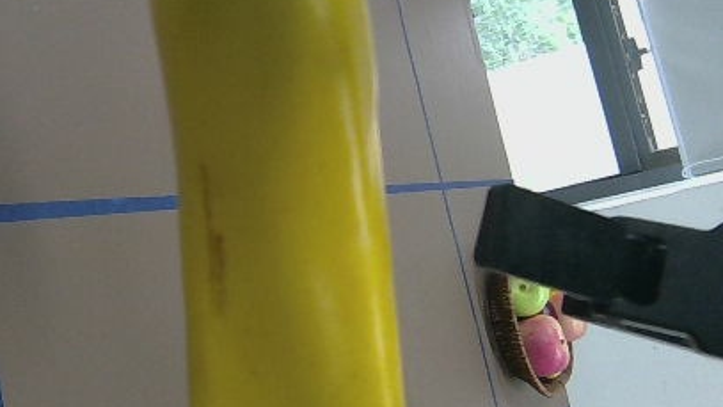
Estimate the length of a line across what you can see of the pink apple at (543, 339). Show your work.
Physical size: about 8.9 cm
Edge pixels: (536, 317), (555, 376)
Size in pixels = sqrt((555 - 536)^2 + (376 - 317)^2) = 62 px
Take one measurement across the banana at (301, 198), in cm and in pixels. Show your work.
Physical size: about 3.0 cm
Edge pixels: (180, 209), (382, 191)
Size in pixels = sqrt((382 - 180)^2 + (209 - 191)^2) = 203 px
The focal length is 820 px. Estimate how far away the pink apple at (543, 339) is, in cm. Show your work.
Depth = focal length * physical size / size in pixels = 820 * 8.9 / 62 = 117.7 cm
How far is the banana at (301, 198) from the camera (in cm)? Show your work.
Depth = focal length * physical size / size in pixels = 820 * 3.0 / 203 = 12.1 cm
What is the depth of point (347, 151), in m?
0.117
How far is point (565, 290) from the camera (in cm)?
21.4
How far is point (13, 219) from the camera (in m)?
0.452
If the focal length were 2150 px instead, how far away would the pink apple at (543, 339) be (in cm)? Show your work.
Depth = focal length * physical size / size in pixels = 2150 * 8.9 / 62 = 308.6 cm
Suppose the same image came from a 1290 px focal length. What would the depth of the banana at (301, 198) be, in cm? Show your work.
Depth = focal length * physical size / size in pixels = 1290 * 3.0 / 203 = 19.1 cm
